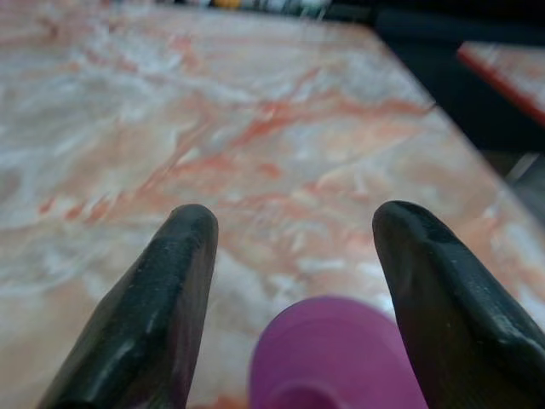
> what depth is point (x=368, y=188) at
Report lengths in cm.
34.8 cm
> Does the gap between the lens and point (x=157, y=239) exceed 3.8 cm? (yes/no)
yes
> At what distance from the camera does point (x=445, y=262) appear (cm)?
7.0 cm
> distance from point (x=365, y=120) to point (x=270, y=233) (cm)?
24.5 cm
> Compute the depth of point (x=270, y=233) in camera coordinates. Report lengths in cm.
28.7 cm
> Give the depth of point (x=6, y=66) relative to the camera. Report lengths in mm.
438 mm
